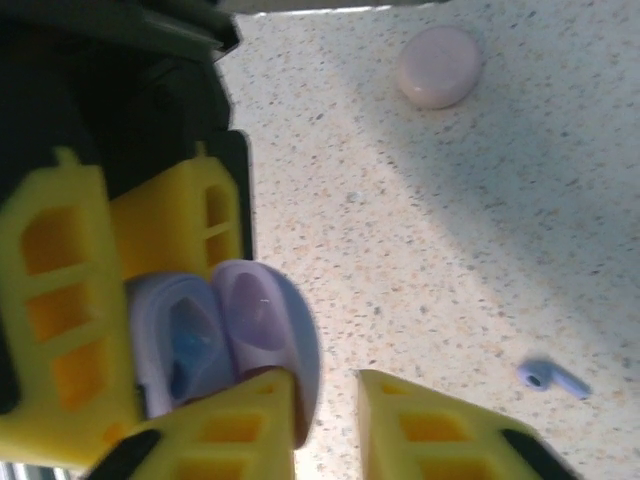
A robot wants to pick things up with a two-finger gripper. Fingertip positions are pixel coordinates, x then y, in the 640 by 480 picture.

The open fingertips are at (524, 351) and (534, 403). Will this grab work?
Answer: Yes

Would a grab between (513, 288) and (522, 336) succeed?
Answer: No

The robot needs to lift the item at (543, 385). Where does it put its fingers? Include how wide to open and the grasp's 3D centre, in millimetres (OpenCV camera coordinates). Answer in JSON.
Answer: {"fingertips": [[532, 344], [543, 410]], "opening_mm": 32, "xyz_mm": [109, 67, 195]}

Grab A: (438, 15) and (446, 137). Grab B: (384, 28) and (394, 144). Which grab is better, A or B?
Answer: A

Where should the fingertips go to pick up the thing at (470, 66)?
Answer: [[382, 86], [501, 62]]

